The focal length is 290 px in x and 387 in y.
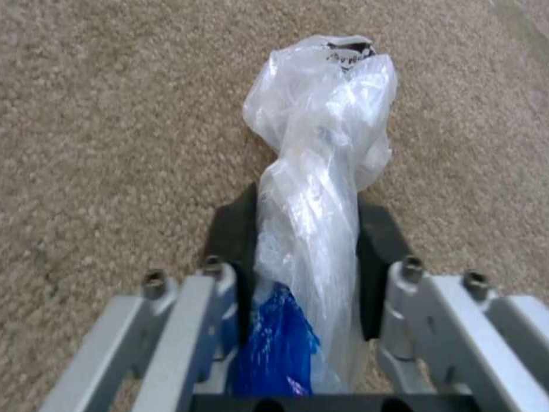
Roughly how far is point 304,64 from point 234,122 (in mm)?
40

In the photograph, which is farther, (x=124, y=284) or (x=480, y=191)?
(x=480, y=191)

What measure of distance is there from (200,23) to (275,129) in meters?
0.067

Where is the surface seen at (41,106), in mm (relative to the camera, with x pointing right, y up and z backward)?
(-99, 32, -121)

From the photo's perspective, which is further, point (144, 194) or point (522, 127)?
point (522, 127)

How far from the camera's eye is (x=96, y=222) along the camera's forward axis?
0.378 ft

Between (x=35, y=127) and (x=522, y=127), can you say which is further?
(x=522, y=127)

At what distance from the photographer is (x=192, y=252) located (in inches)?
4.82

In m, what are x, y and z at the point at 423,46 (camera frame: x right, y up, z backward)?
(0.106, 0.085, -0.204)

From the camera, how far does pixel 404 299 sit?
79 millimetres

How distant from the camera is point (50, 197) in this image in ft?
0.369

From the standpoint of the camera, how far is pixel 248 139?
0.145 metres

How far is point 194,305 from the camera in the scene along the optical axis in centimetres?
6.8

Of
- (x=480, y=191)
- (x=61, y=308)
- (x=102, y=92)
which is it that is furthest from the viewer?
(x=480, y=191)

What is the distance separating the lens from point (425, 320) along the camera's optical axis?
0.073 m

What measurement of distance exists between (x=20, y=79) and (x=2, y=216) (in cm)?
4.6

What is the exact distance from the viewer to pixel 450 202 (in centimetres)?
16.8

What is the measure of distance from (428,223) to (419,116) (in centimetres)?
5.4

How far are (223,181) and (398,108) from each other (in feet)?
0.381

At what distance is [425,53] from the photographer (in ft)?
0.662

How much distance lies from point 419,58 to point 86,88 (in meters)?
0.200

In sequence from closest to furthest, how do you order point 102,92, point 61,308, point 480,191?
1. point 61,308
2. point 102,92
3. point 480,191

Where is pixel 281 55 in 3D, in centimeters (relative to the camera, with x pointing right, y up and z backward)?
(0.3, 5.3, -13.4)
